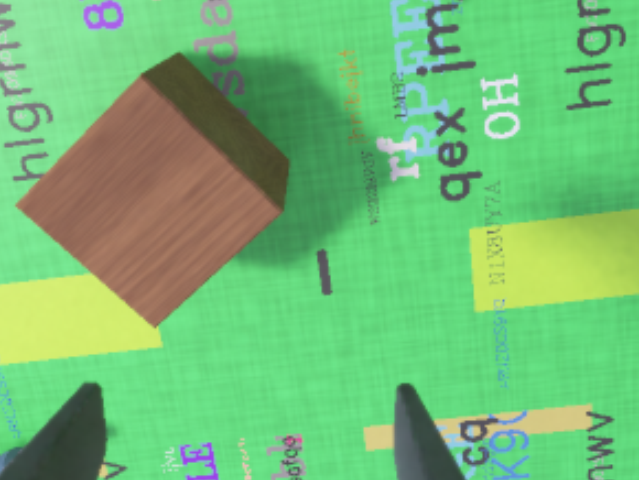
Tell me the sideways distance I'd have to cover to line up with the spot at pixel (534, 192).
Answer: Right by 4 inches
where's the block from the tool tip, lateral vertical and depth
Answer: Left by 1 inch; up by 0 inches; forward by 4 inches
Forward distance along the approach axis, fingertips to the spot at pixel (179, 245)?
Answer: 4 inches
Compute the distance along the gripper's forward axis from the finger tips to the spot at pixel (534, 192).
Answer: 6 inches
